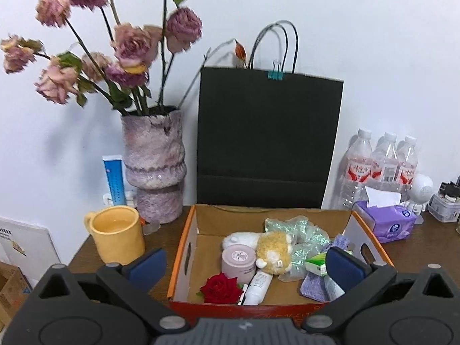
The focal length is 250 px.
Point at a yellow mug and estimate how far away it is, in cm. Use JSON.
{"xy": [119, 222], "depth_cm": 44.0}
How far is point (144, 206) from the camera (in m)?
0.511
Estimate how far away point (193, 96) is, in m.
0.514
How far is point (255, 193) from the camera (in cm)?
48.4
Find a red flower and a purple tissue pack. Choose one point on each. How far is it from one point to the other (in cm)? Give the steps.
Red flower: at (221, 290), depth ~ 33.4 cm
Purple tissue pack: at (391, 223), depth ~ 48.0 cm
Offset across the image ~ 35.8 cm
Depth offset = 48.0 - 33.4 = 14.6 cm
Distance = sqrt(offset across the image**2 + depth offset**2) = sqrt(35.8**2 + 14.6**2) = 38.7 cm
